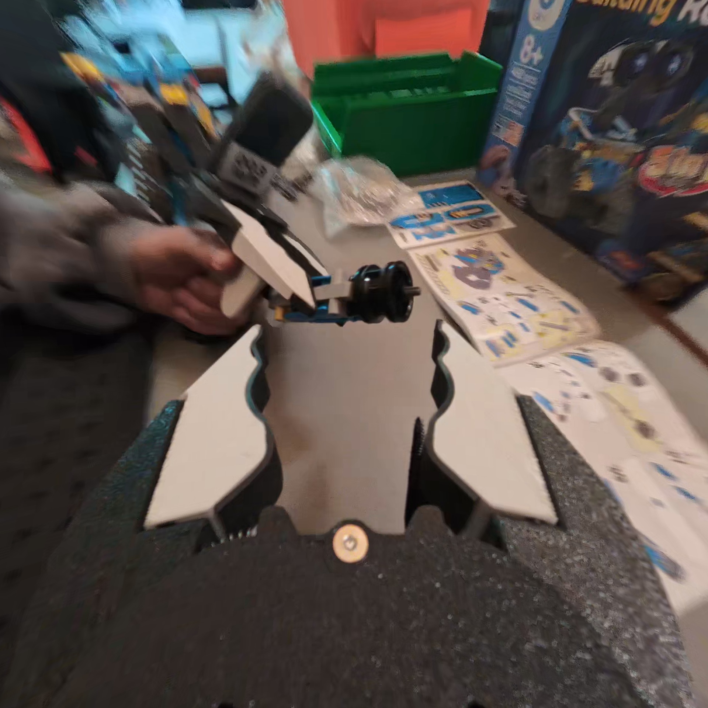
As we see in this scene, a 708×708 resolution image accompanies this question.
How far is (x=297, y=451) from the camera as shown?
0.760 ft

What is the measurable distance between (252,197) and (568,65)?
1.149 feet

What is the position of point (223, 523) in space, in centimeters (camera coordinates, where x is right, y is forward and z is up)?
(-2.8, 6.3, -3.6)

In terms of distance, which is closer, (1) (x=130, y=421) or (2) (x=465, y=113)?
(1) (x=130, y=421)

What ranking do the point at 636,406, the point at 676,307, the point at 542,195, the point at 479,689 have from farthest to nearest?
1. the point at 542,195
2. the point at 676,307
3. the point at 636,406
4. the point at 479,689

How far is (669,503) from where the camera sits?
0.701ft

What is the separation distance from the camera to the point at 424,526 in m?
0.06

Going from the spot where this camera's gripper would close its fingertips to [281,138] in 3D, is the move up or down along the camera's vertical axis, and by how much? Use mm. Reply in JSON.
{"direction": "up", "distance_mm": 147}

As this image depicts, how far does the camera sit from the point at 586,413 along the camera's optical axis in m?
0.24

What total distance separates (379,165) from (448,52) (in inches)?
14.06

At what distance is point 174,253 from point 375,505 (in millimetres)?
232

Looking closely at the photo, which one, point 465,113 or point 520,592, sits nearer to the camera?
point 520,592

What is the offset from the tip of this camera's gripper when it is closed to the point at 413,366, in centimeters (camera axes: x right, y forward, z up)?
(5.7, 12.6, -2.7)

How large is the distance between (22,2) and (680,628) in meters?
1.79

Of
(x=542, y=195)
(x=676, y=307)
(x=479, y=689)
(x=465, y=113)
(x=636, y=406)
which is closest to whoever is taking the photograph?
(x=479, y=689)

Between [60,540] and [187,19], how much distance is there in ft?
5.95

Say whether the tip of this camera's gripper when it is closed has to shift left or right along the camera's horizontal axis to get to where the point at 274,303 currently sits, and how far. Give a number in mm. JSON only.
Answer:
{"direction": "left", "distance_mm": 49}

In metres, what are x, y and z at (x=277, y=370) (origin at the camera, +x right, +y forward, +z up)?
(-0.070, 0.273, -0.015)

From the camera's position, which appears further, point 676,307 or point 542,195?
point 542,195

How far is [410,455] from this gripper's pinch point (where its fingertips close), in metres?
0.13

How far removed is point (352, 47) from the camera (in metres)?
0.51

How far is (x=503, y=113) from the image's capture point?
38.9 cm

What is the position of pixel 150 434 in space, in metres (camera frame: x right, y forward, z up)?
(-0.053, 0.077, -0.021)

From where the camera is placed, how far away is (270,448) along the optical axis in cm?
7.3

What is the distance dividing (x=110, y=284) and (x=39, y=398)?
102 millimetres

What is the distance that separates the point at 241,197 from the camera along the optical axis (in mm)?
223

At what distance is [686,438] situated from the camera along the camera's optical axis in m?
0.24
